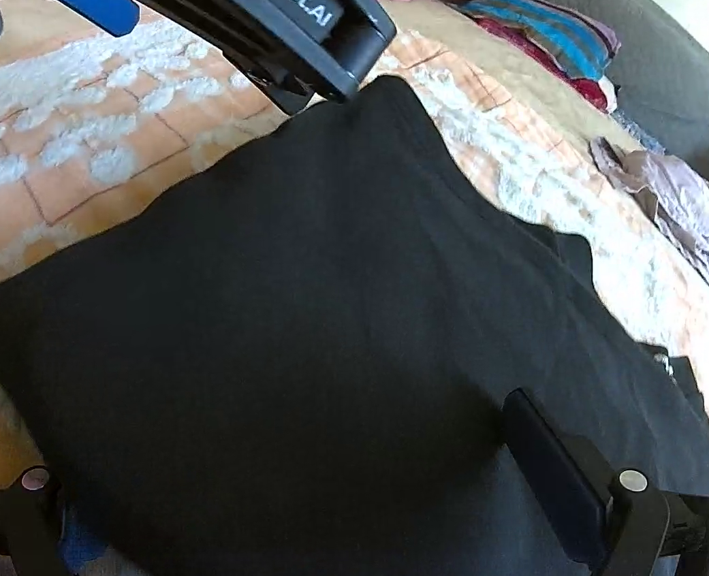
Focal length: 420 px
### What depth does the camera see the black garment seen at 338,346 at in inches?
Approximately 4.3 in

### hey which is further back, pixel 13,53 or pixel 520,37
Pixel 520,37

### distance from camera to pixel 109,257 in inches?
Approximately 3.8 in

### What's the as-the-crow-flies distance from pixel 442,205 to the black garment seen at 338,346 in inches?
Approximately 3.6 in

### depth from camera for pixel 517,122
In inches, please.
Approximately 16.4 in

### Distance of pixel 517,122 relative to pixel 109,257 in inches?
Approximately 17.4 in

